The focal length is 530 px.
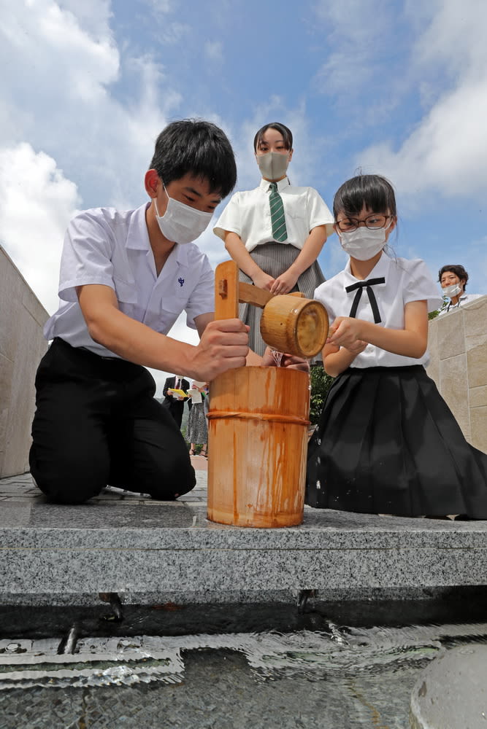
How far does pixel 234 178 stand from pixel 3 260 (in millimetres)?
1727

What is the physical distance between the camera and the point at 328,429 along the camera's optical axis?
7.63 ft

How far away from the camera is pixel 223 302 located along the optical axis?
158 centimetres

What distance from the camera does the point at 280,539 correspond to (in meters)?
1.40

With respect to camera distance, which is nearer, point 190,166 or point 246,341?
point 246,341

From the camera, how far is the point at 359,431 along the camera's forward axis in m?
2.22

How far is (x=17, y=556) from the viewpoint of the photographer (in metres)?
1.31

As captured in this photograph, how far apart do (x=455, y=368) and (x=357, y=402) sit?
273 cm

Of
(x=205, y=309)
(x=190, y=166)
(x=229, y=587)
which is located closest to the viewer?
(x=229, y=587)

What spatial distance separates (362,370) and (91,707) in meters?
1.64

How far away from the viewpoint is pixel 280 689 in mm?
1245

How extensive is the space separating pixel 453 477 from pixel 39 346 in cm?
366

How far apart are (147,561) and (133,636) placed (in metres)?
0.33

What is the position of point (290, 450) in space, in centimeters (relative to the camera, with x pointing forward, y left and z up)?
(149, -13, -24)

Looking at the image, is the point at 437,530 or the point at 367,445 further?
the point at 367,445

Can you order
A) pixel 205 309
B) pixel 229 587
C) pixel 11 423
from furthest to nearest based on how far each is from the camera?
pixel 11 423, pixel 205 309, pixel 229 587

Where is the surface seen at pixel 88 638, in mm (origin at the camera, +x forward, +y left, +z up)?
(1490, 437, -774)

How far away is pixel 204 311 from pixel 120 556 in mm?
1590

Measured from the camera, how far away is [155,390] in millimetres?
2789

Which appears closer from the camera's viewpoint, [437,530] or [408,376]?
[437,530]

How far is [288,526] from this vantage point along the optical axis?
1503 mm

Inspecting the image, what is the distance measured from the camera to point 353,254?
232 centimetres

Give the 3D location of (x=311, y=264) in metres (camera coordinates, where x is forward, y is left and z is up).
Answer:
(3.43, -0.44, 0.65)
